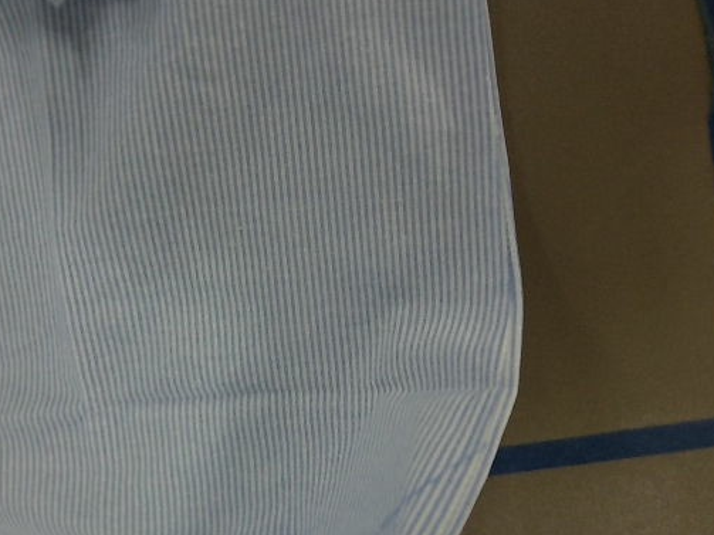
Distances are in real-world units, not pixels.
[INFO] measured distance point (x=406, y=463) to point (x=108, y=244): 12.2 centimeters
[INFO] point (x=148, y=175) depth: 21.6 centimeters
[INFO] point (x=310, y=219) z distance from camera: 21.5 centimeters
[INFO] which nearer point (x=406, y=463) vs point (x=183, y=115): point (x=406, y=463)
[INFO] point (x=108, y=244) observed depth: 21.9 centimeters
